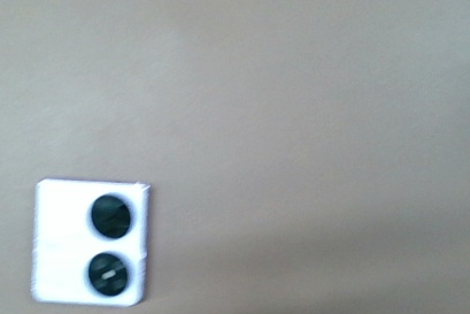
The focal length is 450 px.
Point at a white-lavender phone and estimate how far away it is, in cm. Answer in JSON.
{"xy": [90, 242], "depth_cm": 31.1}
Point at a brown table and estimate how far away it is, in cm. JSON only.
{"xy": [344, 94], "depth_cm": 32.3}
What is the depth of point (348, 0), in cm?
32.0
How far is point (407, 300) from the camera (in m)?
0.330
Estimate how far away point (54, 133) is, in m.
0.322
